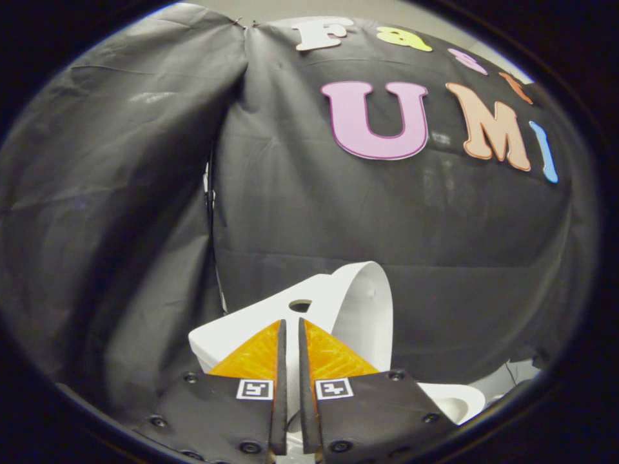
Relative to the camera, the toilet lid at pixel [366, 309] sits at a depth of thirty-eight centimetres.
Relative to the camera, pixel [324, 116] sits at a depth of fifty-four centimetres.
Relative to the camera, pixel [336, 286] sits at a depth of twenty-one centimetres.
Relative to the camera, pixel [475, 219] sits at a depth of forty-seven centimetres.
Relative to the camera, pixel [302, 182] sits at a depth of fifty-eight centimetres.
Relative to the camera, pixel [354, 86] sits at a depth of forty-eight centimetres.
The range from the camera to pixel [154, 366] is twenty-seven centimetres.
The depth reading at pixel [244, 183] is fifty-nine centimetres.
